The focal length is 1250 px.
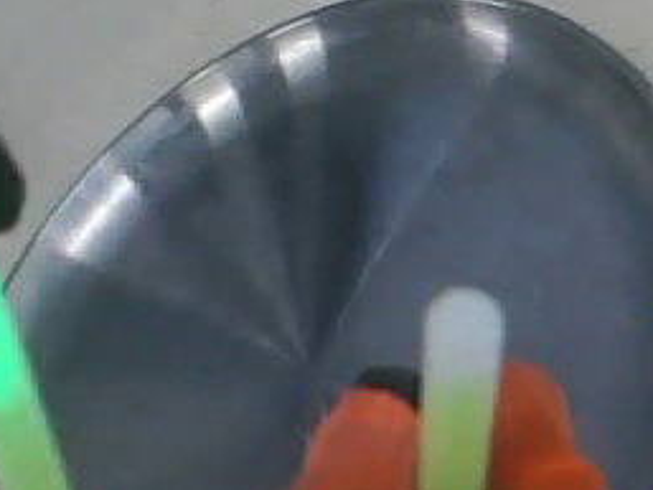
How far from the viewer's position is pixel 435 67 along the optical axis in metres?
0.409

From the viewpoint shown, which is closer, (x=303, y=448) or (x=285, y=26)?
(x=303, y=448)

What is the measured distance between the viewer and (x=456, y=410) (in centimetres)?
10.2

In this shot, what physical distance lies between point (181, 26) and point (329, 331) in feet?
0.621

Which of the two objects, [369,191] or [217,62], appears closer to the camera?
[369,191]

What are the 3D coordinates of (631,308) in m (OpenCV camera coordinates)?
(0.081, 0.017, 0.332)

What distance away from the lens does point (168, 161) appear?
0.456 m

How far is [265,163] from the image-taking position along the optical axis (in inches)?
17.05

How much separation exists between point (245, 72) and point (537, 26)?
0.376ft

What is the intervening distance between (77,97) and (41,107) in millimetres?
21

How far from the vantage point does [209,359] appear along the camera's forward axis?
40.9 centimetres

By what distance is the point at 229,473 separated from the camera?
383 mm

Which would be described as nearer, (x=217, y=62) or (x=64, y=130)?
(x=217, y=62)

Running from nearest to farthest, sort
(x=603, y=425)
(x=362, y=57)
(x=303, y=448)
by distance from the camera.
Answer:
(x=603, y=425) → (x=303, y=448) → (x=362, y=57)

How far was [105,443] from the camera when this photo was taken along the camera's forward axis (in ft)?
1.364

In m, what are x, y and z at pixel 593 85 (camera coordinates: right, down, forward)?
(0.080, -0.048, 0.370)

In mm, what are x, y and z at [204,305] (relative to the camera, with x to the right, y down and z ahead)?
(-39, 20, 420)

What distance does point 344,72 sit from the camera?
43.0cm

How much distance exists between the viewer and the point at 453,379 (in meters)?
0.104

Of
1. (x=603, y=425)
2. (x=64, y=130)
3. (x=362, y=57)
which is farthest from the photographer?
(x=64, y=130)

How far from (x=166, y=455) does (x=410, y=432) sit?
1.009 feet

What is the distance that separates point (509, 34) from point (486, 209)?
0.202 feet

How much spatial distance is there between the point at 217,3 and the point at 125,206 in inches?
4.22
